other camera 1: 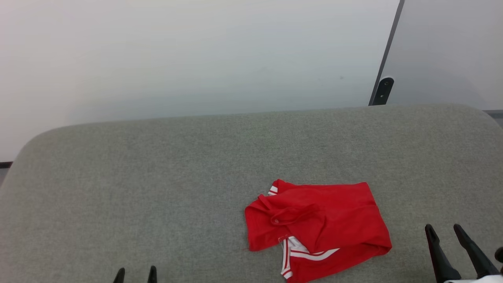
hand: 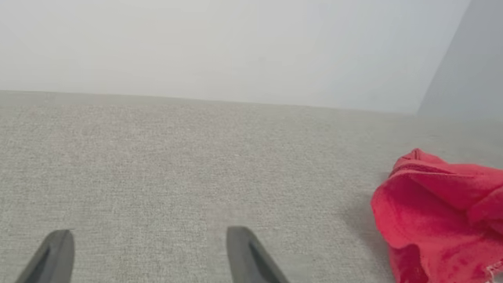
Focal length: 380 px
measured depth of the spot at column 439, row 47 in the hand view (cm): 80.6
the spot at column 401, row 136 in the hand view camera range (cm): 46.3
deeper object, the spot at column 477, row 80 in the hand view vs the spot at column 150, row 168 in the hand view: spot at column 477, row 80 in the hand view
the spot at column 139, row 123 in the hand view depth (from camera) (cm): 37.8
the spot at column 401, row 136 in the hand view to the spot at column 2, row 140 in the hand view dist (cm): 40.6
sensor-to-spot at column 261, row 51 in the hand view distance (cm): 71.3
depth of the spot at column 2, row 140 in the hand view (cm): 30.3
